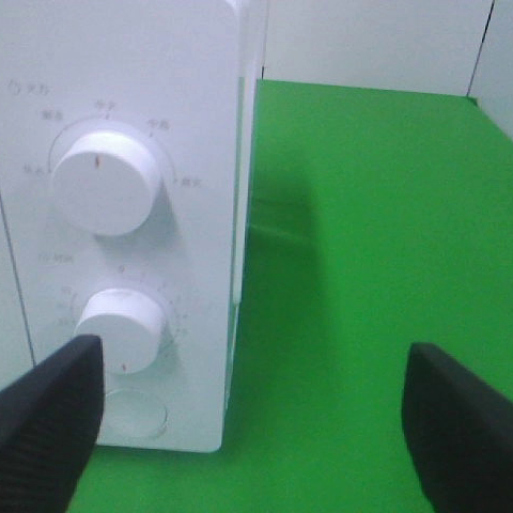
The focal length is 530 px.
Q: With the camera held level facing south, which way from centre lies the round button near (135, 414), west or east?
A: east
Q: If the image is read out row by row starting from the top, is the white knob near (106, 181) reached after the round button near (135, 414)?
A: no
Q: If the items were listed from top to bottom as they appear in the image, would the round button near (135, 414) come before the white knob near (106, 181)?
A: no
